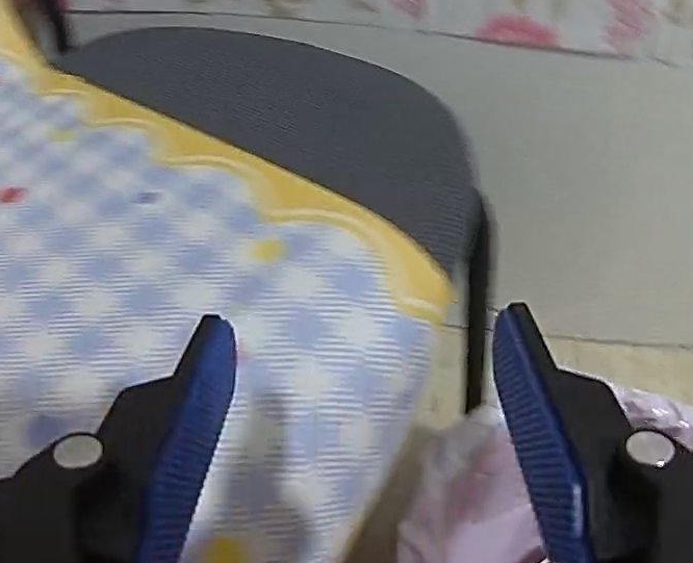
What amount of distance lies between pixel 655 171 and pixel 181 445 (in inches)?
25.10

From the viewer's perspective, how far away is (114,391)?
0.224 m

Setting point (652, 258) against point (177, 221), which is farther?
point (652, 258)

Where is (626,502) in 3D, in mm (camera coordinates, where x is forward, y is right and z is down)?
(74, 35, 30)

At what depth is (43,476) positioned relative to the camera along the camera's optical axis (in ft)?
0.243

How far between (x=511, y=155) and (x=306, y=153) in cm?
37.1

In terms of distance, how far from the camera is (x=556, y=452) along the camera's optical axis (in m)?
0.084

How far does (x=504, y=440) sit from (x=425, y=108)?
241 millimetres

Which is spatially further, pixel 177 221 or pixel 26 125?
pixel 26 125

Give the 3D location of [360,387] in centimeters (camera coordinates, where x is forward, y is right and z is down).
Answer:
(24.4, 0.5, 4.1)

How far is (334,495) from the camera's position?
9.17 inches

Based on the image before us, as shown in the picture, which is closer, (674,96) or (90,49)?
(90,49)

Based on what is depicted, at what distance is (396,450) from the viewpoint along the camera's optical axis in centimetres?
27.2

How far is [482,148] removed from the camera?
24.93 inches

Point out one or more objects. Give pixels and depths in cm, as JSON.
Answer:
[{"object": "grey chair", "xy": [281, 117], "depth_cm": 34.3}, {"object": "checked tablecloth", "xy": [31, 293], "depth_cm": 25.7}]

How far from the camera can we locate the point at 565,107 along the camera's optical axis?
0.580m

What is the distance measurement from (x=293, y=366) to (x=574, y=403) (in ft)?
0.517

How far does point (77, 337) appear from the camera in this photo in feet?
0.788
